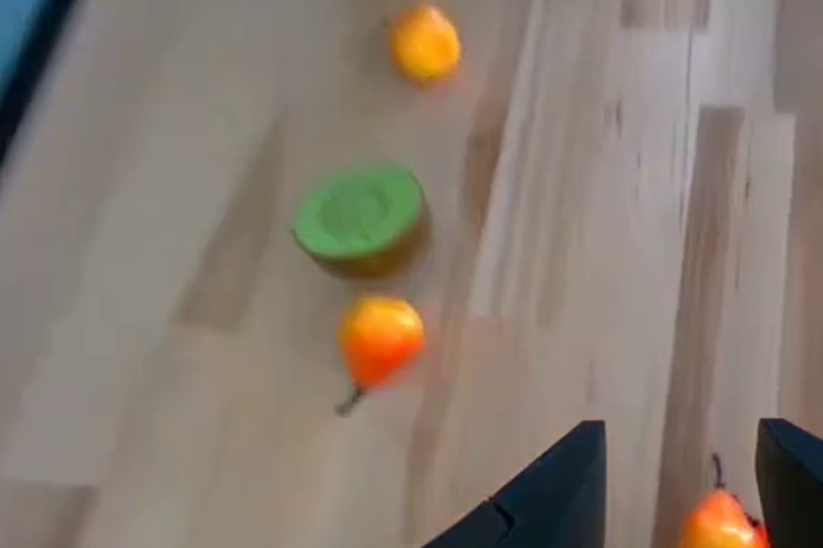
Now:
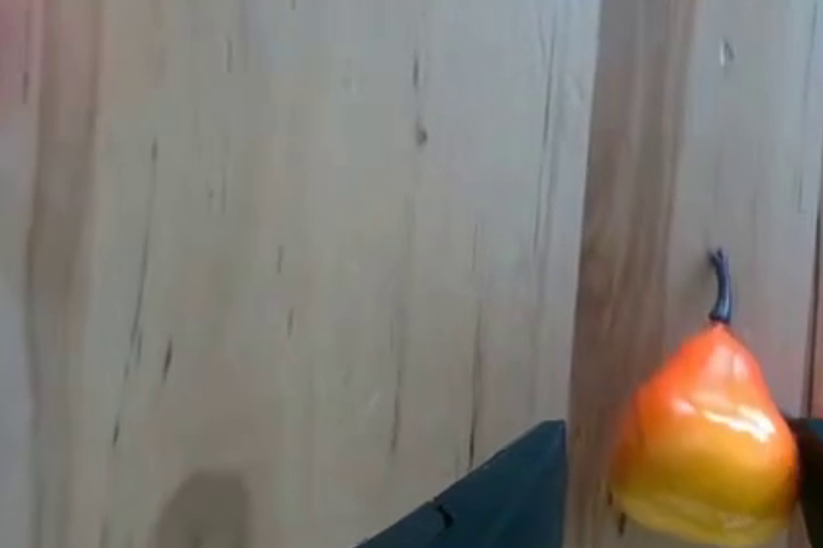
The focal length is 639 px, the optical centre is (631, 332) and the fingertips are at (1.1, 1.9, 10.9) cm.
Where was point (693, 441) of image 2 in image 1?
[712, 546]
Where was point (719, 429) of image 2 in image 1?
[724, 539]
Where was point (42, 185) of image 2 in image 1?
[419, 423]
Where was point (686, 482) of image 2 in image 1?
out of view
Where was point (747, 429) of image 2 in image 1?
[735, 541]
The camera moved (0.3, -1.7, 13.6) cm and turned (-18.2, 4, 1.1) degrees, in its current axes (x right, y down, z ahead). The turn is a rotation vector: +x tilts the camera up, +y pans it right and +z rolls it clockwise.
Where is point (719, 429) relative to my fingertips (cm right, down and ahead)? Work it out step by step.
Same point in image 1: (724, 539)
Lens distortion: small
Without the rotation = (724, 539) rotated by (18.2, -4, -1.1) degrees = (677, 327)
Shift in y = 327 − 429 = -102 px
Pixels from centre = 327 − 332 = -5 px
Depth = (focal length × move down − pixels from centre × move ahead) ÷ shift = (639 × (-1.7) − (-5) × 13.6) ÷ (-102) = (-1086.3 − (-68)) ÷ (-102) = -1018.3 ÷ (-102) = 10.0 cm
Right of the camera = (x − centre x) × depth ÷ focal length = (719 − 631) × 10.0 ÷ 639 = 1.4 cm
Down from the camera = (y − centre y) × depth ÷ focal length = (429 − 332) × 10.0 ÷ 639 = 1.5 cm
From the fingertips = (right, down, depth) − fingertips = (1.4, 1.5, 10.0) − (1.1, 1.9, 10.9) = (0.3, -0.4, -0.9) cm
If I closed now, would that point be between the fingertips? yes
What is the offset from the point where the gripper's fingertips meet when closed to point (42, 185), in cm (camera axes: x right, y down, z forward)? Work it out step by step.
Same point in image 1: (419, 423)
Lens distortion: small
Without the rotation = (419, 423) rotated by (18.2, -4, -1.1) degrees = (367, 223)
Shift in x = 367 − 42 = 325 px
Pixels from centre = 367 − 631 = -264 px
Depth = (focal length × move right − pixels from centre × move ahead) ÷ shift = (639 × 0.3 − (-264) × 13.6) ÷ 325 = (191.7 − (-3590.4)) ÷ 325 = 3782.1 ÷ 325 = 11.6 cm
Right of the camera ≈ -10.9 cm
Down from the camera ≈ -2.7 cm
From the fingertips = (right, down, depth) − fingertips = (-10.9, -2.7, 11.6) − (1.1, 1.9, 10.9) = (-12.0, -4.6, 0.7) cm
If I closed now, would that point be between the fingertips? no
